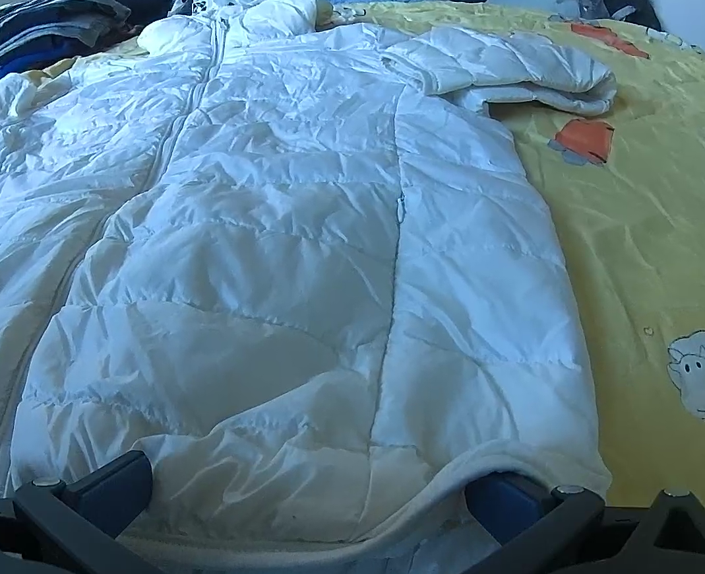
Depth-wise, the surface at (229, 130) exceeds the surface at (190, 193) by 7.0 cm.
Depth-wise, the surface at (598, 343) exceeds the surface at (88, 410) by 4.6 cm.
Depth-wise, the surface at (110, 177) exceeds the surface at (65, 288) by 9.1 cm.
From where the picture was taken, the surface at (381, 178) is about 31.3 cm away.
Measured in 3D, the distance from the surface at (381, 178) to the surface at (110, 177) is 20.0 cm.
